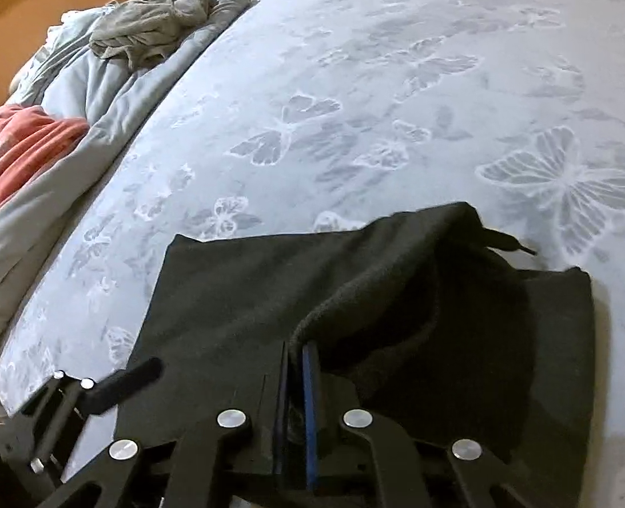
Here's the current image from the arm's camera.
Kindly provide the distance between the spot at pixel x=586, y=353 and the spot at pixel x=123, y=89. Use inches. Return JSON. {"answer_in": 51.1}
does the spot at pixel x=295, y=229 sit further than 18 in away from the lens
Return JSON. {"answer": false}
Is the coral blanket @ x=6, y=155 further away from the camera than the grey garment @ x=154, y=24? Return JSON. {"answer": false}
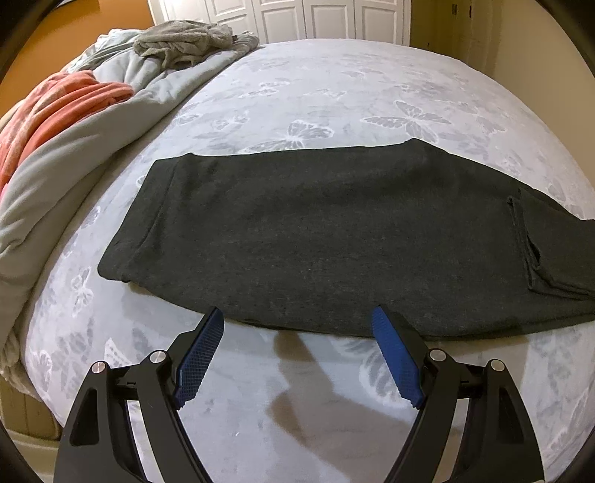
Kindly provide the distance between the spot at pixel x=310, y=417 and the bed @ x=334, y=93. Use inches. Return JSON. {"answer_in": 19.2}
does the bed @ x=334, y=93 sit further than 7 in away from the lens
Return JSON. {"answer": true}
Is the spot at pixel x=279, y=218 further away from the camera than the spot at pixel x=324, y=132? Return JSON. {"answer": false}
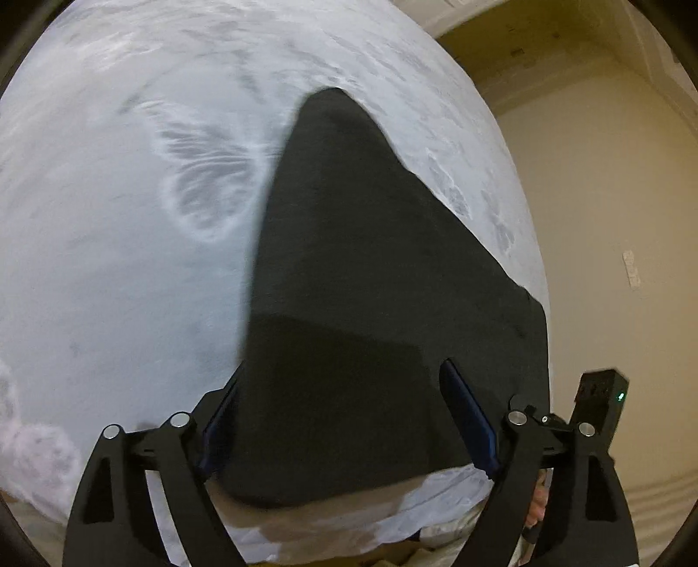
Kindly provide the distance between the spot at pixel x=184, y=133 and the spot at pixel x=368, y=98. Use inches. Return JSON. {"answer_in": 8.1}
does the spot at pixel x=155, y=274 sit further than 1.7 in away from the lens
Return JSON. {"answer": true}
Is the spot at pixel x=184, y=133 further away from the camera than the spot at pixel x=310, y=74? Return JSON. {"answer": false}
